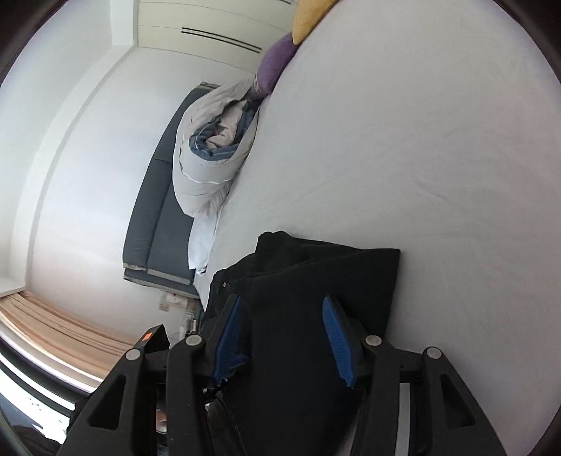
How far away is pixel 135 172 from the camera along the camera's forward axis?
1342mm

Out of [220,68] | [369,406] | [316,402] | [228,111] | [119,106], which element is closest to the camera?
[369,406]

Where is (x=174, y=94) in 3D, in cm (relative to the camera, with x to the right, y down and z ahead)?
(-99.2, -135.9, 148.5)

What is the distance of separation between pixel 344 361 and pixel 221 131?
0.929 meters

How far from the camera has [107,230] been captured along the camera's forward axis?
122.6 centimetres

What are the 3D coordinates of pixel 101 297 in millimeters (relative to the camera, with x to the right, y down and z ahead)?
(-1330, 410, 1149)

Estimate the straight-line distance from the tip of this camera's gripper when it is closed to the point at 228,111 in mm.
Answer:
1001

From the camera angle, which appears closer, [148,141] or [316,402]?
[316,402]

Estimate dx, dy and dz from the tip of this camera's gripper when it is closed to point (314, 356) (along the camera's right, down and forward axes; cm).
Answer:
(2.6, 5.8, 3.1)

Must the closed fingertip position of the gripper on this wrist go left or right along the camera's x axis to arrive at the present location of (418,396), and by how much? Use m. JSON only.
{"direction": "right", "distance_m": 0.051}

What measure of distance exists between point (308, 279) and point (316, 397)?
102mm

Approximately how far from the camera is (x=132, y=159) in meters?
1.326

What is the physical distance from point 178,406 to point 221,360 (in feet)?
0.099

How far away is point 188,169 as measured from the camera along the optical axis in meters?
0.741

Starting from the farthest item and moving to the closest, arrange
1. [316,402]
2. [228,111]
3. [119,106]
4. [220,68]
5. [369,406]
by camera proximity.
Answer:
[220,68] > [119,106] > [228,111] > [316,402] > [369,406]

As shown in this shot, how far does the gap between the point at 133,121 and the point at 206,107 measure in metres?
1.116

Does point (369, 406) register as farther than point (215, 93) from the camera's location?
No

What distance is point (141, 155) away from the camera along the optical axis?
4.464 ft

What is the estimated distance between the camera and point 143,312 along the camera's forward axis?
4.215 ft

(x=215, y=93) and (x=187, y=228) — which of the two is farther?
(x=187, y=228)

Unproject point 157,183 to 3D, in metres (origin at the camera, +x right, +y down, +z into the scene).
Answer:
(-0.866, -0.407, 1.305)

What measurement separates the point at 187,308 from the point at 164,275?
0.298 metres

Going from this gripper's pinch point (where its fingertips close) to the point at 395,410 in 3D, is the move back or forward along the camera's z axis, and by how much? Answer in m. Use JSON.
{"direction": "back", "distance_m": 0.088}

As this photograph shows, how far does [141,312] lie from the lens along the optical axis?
127.7 cm

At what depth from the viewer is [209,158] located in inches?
27.60

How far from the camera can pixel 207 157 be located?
2.293ft

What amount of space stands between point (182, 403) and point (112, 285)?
1.692m
